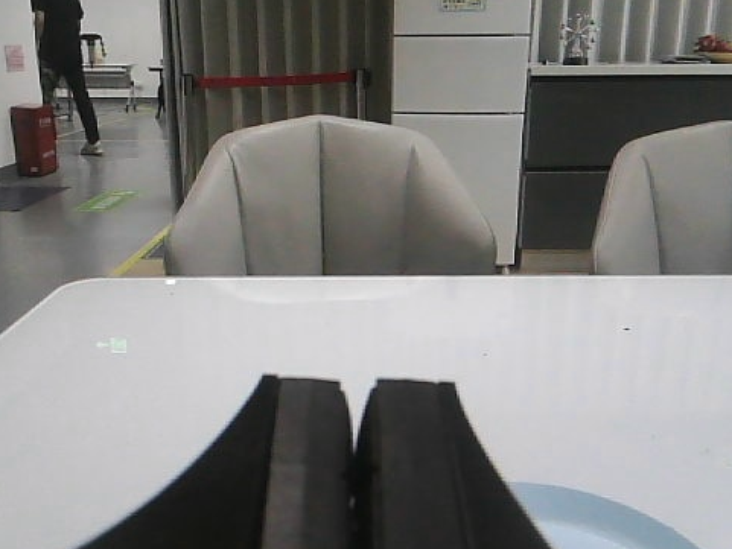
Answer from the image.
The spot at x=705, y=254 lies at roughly 1.108 m from the camera.
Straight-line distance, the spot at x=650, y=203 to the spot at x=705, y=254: 0.115 m.
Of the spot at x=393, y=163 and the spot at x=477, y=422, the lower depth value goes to the spot at x=477, y=422.
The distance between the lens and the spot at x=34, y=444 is 0.534 m.
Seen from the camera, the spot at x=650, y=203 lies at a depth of 1.090 m.
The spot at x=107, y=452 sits 0.522 m from the camera.
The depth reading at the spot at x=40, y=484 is 0.484 m.
